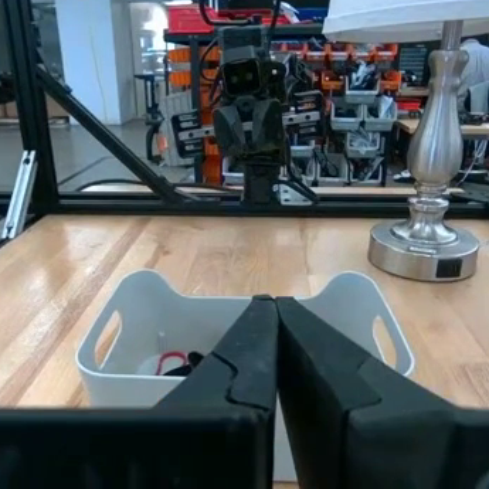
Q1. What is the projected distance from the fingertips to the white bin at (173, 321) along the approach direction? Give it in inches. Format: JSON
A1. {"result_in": 8.7}

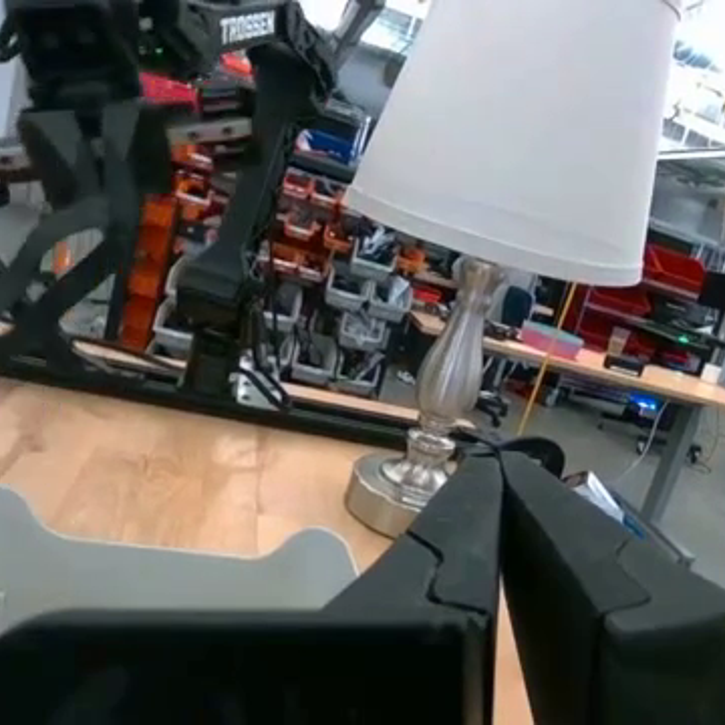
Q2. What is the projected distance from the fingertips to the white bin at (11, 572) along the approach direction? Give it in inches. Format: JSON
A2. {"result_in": 6.3}

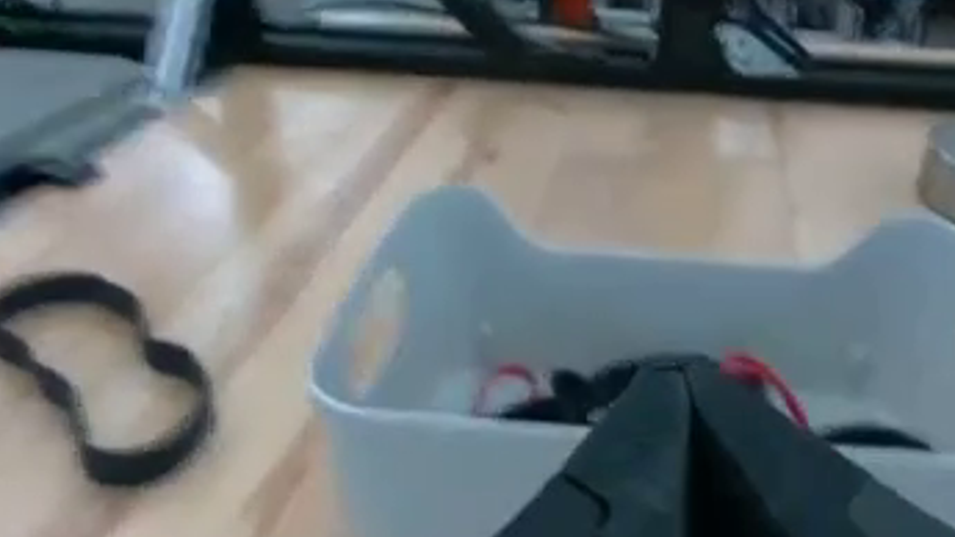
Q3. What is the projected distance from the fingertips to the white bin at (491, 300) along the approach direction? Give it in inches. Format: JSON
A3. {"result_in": 8.0}

